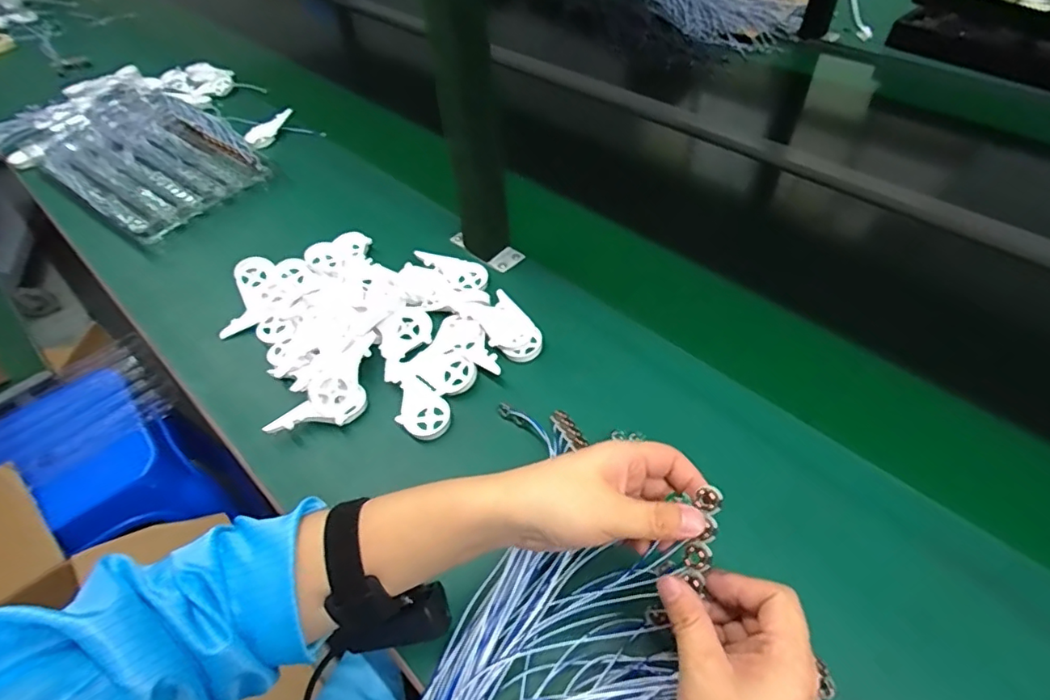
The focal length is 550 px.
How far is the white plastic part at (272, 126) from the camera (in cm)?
92.5
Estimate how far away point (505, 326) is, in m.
0.59
